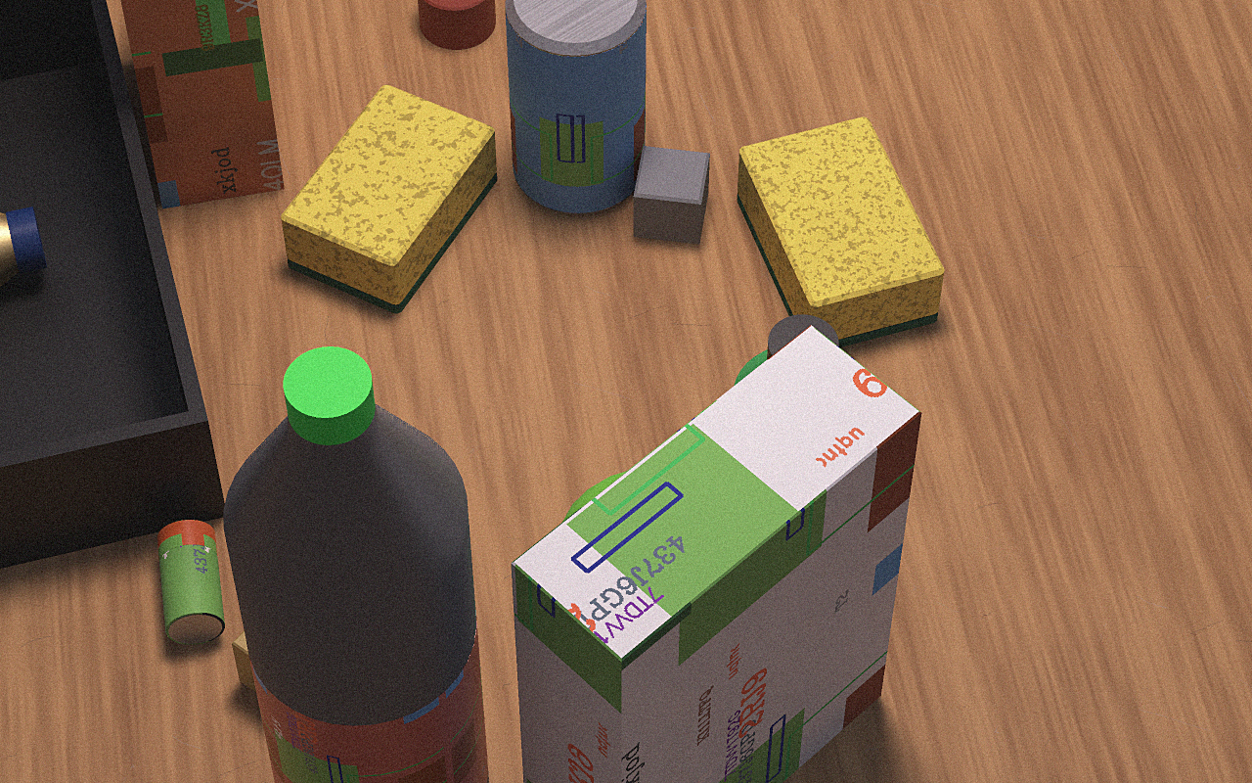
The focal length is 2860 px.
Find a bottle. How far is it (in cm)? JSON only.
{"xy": [357, 589], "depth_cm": 100.1}
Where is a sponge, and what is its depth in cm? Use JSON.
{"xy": [839, 231], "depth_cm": 135.7}
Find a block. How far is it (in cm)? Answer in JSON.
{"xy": [671, 195], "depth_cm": 138.0}
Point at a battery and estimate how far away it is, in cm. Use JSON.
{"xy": [190, 582], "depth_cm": 125.7}
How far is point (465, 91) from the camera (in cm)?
146.4
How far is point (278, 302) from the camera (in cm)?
138.2
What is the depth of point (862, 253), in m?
1.350
